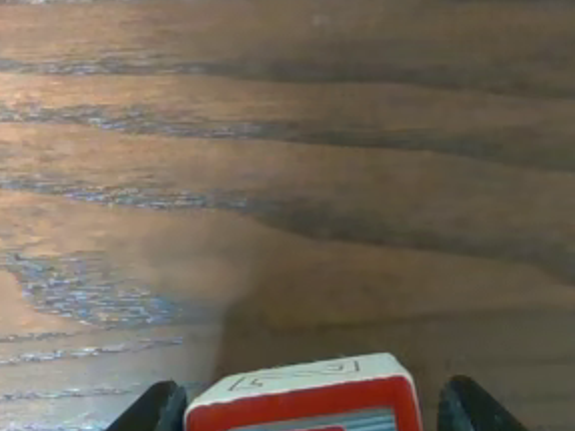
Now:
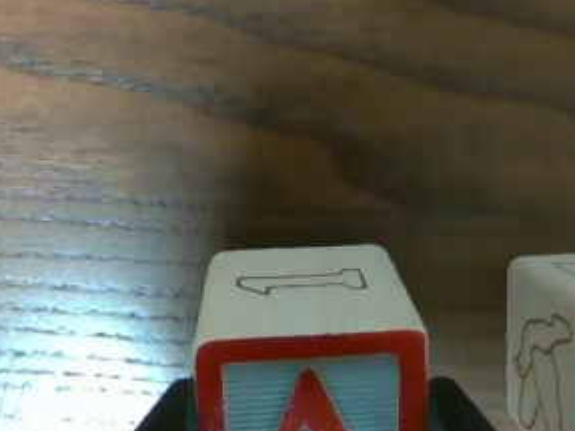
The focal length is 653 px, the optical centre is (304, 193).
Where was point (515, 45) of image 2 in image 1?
[188, 155]
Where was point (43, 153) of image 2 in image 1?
out of view
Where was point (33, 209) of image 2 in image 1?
out of view
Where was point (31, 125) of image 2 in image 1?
out of view
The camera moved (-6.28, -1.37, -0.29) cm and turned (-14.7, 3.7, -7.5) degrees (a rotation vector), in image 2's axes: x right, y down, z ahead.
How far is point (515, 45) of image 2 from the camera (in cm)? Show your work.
Same point in image 1: (188, 155)
Lens distortion: small
With the camera's turn undone = (188, 155) rotated by (14.7, -3.7, 7.5) degrees = (154, -40)
Shift in x = 154 − 515 = -361 px
Pixels from centre = 154 − 304 = -150 px
Depth = (focal length × move right − pixels from centre × move ahead) / shift = (653 × (-6.28) − (-150) × (-0.29)) / (-361) = (-4100.84 − 43.5) / (-361) = -4144.34 / (-361) = 11.5 cm
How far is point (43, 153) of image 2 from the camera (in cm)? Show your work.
Same point in image 1: out of view, so can't triangulate
Depth by eye ≈ 11.4 cm
